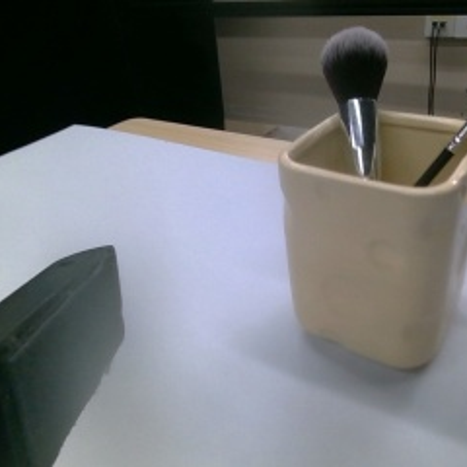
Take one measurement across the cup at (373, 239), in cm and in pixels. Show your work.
Actual size ~ 12.8 cm
Endpoints: (361, 352), (387, 112)
Size in pixels = sqrt((387 - 361)**2 + (352 - 112)**2) = 241 px
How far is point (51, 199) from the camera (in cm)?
42.5
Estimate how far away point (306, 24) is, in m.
1.45
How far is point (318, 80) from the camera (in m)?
1.55
